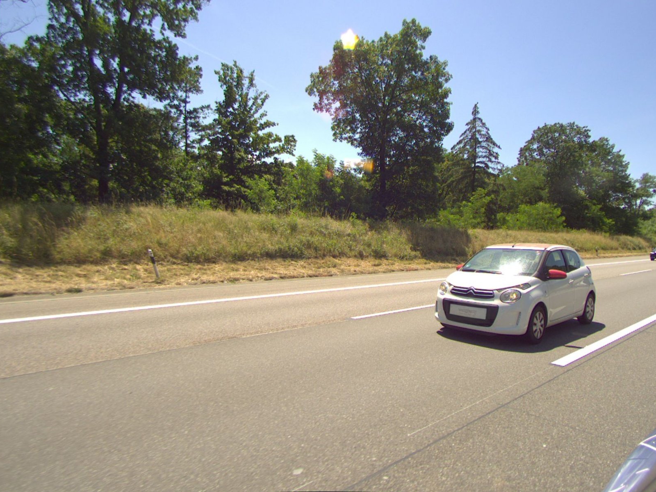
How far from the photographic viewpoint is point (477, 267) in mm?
7267

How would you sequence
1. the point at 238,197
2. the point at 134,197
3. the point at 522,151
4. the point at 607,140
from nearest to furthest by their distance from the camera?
the point at 134,197 < the point at 238,197 < the point at 522,151 < the point at 607,140

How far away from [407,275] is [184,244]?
9267 millimetres

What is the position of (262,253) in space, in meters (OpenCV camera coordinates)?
(-2.85, 0.34, 17.77)

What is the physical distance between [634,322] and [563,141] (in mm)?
61162

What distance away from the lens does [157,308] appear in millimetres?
8919

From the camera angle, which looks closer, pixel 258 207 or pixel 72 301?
pixel 72 301

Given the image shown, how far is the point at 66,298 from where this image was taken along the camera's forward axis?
10.5 metres

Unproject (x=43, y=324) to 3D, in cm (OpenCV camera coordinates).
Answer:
(-500, 133, 714)

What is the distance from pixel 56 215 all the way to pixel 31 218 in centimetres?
74

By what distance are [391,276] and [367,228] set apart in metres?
7.80

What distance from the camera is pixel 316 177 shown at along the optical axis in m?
26.7

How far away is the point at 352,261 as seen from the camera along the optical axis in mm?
20202

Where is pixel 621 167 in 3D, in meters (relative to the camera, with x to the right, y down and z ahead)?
(51.44, -13.17, 71.30)

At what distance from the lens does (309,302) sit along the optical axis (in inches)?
385

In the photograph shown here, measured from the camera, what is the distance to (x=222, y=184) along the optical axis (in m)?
27.1

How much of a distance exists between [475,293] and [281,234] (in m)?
13.9

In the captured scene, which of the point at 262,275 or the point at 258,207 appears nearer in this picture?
the point at 262,275

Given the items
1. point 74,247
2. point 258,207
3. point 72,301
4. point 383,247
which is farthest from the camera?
point 258,207

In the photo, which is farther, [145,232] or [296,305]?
[145,232]

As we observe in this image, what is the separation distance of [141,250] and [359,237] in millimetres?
11598

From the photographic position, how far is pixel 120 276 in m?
13.0

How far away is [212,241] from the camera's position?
16619 mm
